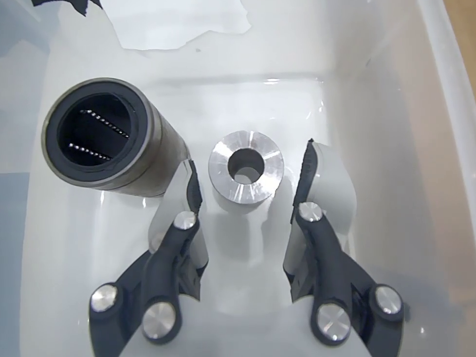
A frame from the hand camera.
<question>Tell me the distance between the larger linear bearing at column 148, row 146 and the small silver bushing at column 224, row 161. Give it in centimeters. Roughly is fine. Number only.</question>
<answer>4</answer>
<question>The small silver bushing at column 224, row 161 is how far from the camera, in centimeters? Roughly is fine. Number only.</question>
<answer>12</answer>
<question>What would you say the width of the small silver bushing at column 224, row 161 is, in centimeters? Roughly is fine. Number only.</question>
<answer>4</answer>
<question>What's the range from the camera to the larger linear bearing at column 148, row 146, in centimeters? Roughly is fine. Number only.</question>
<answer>10</answer>
